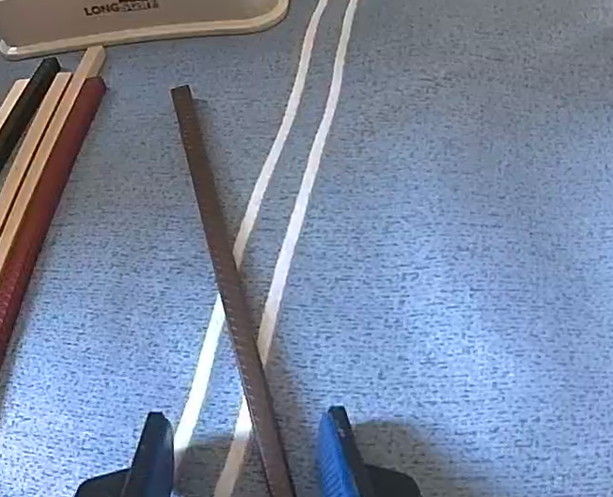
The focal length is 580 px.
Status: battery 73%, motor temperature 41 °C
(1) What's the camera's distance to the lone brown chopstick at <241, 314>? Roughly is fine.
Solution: Approx. 14 centimetres.
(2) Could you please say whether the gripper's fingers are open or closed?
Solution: They are open.
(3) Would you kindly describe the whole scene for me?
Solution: A brown stick lies by itself on a blue speckled fabric surface, crossing two pale stripes. More sticks in black, light wood and dark red are grouped at the left, below a cream object with lettering on it. Two dark gripper fingers, one with a blue inner face, reach in from the bottom edge.
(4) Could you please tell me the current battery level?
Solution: The battery level is 73%.
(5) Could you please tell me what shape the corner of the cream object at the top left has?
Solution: The corner is rounded.
